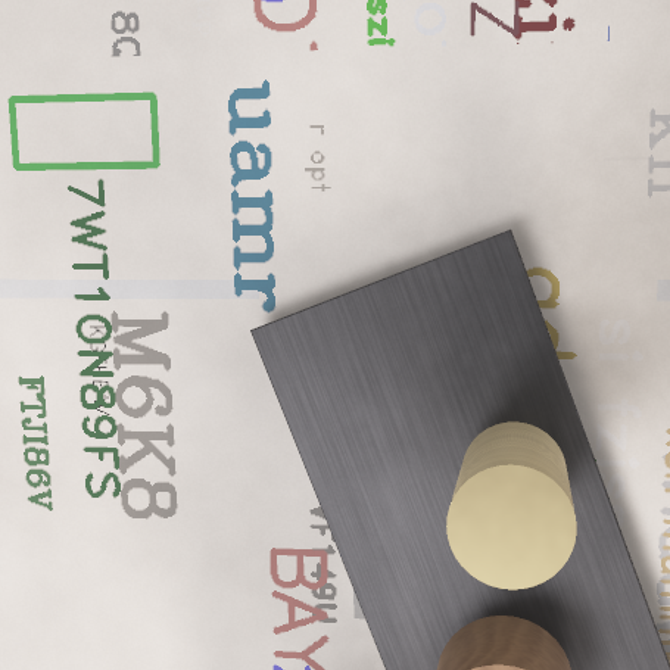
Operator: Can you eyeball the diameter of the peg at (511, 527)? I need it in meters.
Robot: About 0.03 metres.
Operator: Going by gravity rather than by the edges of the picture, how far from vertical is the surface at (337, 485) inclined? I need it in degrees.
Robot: About 90°.
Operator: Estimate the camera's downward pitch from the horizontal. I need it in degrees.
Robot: About 76°.
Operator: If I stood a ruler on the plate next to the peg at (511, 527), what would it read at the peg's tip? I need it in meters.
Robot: About 0.05 metres.
